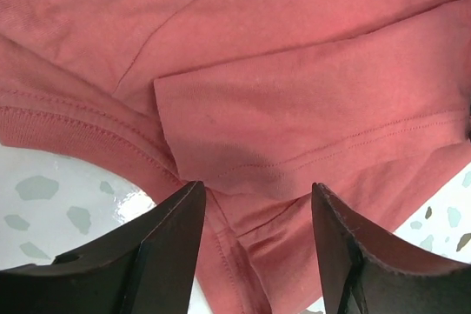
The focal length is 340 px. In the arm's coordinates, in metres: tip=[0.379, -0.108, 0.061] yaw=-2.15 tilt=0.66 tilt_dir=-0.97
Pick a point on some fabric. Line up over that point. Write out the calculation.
Fabric: pixel (259, 60)
Where the gripper would land: (243, 167)
Offset right in the image ≈ 0.013 m
Offset up in the image ≈ 0.054 m
Image right, in the arm's axes = (cos(yaw), sin(yaw)) = (cos(-2.15), sin(-2.15)) = (-0.547, -0.837)
Image up, in the arm's axes = (-sin(yaw), cos(yaw)) = (0.837, -0.547)
Move = offset right × image right + offset up × image up = 0.013 × (-0.547, -0.837) + 0.054 × (0.837, -0.547) = (0.038, -0.040) m
New position = tip + move = (0.379, -0.108) + (0.038, -0.040) = (0.417, -0.148) m
Distance to move = √(0.038² + (-0.040)²) = 0.055 m
Lined up before moving (within 0.02 m)? 0.055 ≥ 0.02, so no
